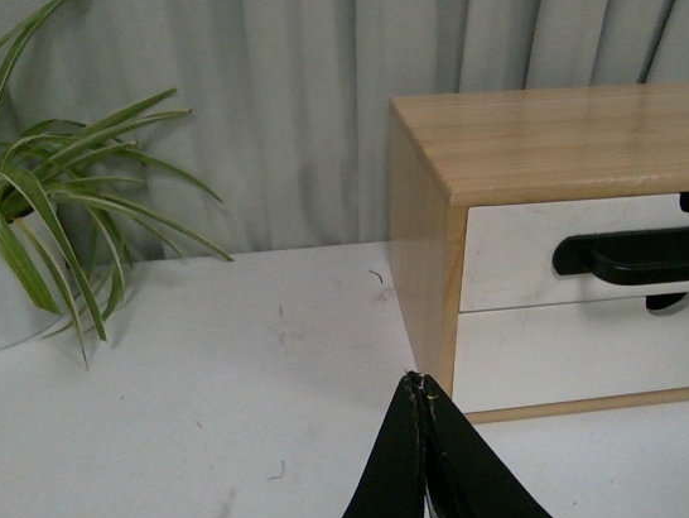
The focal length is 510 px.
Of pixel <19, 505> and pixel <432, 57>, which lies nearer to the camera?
pixel <19, 505>
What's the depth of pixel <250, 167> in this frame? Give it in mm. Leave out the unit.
609
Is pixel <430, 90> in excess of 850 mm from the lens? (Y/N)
N.
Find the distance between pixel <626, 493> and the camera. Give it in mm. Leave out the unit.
348
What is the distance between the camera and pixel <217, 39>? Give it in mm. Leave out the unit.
534
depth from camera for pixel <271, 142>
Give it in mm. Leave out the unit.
593
